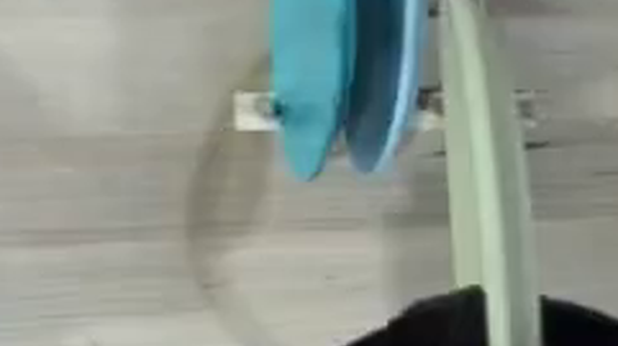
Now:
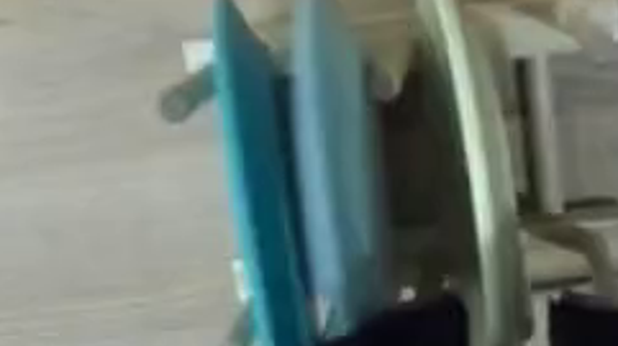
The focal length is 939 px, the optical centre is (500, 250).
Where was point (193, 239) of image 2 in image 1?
[211, 86]
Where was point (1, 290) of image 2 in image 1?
[42, 114]
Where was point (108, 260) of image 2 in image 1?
[139, 97]
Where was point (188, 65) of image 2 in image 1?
out of view
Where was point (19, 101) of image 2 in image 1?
out of view
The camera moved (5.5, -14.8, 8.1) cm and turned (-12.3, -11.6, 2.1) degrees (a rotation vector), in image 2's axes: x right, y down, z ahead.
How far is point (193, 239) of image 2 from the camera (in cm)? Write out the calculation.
Same point in image 1: (211, 86)
Lens distortion: small
Without the rotation = (211, 86) rotated by (12.3, 11.6, -2.1) degrees = (389, -114)
Shift in y = -114 - 239 = -353 px
Pixels from centre = -114 - 250 = -364 px
Depth = (focal length * move down - pixels from centre * move ahead) / shift = (939 * (-14.8) - (-364) * 8.1) / (-353) = (-13897.2 - (-2948.4)) / (-353) = -10948.8 / (-353) = 31.0 cm
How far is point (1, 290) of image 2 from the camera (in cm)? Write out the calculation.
Same point in image 1: (42, 114)
Lens distortion: small
Without the rotation = (42, 114) rotated by (12.3, 11.6, -2.1) degrees = (234, -70)
Shift in y = -70 - 290 = -360 px
Pixels from centre = -70 - 250 = -320 px
Depth = (focal length * move down - pixels from centre * move ahead) / shift = (939 * (-14.8) - (-320) * 8.1) / (-360) = (-13897.2 - (-2592)) / (-360) = -11305.2 / (-360) = 31.4 cm
